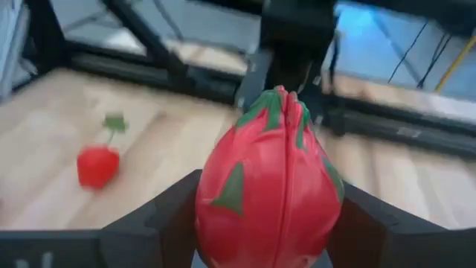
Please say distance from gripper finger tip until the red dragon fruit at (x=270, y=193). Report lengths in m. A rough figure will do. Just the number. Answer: 0.04
